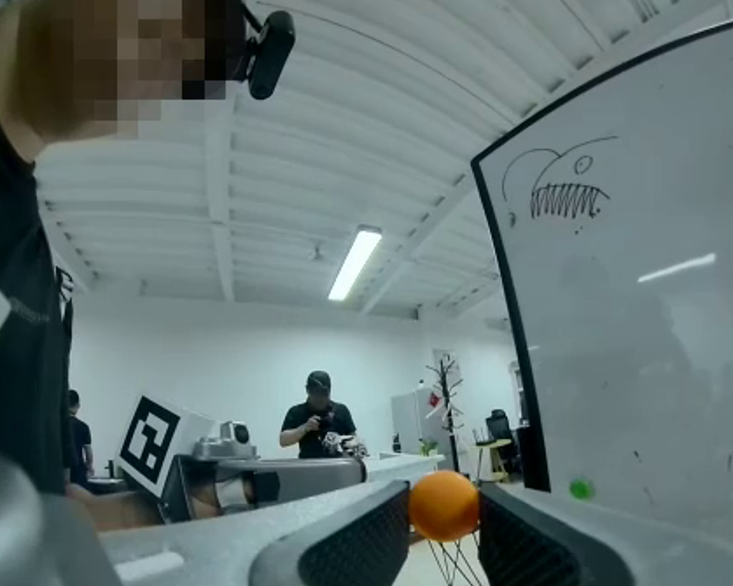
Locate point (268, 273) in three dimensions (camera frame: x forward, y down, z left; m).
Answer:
(3.167, -0.237, 1.127)

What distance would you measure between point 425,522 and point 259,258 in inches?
121.50

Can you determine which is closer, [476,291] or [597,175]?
[597,175]

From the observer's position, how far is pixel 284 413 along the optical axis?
9.398 ft

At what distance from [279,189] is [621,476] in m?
2.433

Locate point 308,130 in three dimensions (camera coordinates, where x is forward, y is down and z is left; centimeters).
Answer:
(170.4, -105.1, 40.9)

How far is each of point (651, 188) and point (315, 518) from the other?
1.573 feet

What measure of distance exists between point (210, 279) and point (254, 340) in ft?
2.877

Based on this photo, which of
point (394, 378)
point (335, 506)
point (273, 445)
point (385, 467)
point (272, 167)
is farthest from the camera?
point (394, 378)

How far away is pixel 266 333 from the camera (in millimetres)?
3250

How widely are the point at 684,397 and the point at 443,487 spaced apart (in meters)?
0.326

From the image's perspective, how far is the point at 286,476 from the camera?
6.70 inches

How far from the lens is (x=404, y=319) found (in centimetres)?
393.2

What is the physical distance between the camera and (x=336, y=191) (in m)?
2.179

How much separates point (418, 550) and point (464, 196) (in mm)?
2975

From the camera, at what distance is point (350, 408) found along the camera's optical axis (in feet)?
10.155

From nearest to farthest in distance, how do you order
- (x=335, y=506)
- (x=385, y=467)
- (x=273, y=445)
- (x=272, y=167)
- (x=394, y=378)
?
(x=335, y=506) → (x=385, y=467) → (x=272, y=167) → (x=273, y=445) → (x=394, y=378)

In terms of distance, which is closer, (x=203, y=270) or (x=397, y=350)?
(x=203, y=270)

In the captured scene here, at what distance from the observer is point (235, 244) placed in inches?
105.24

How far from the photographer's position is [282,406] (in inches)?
113.95

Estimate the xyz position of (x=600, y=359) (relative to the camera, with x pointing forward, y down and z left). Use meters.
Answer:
(0.244, 0.075, -0.296)

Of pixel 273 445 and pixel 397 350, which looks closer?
pixel 273 445

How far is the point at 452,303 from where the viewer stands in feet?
13.405
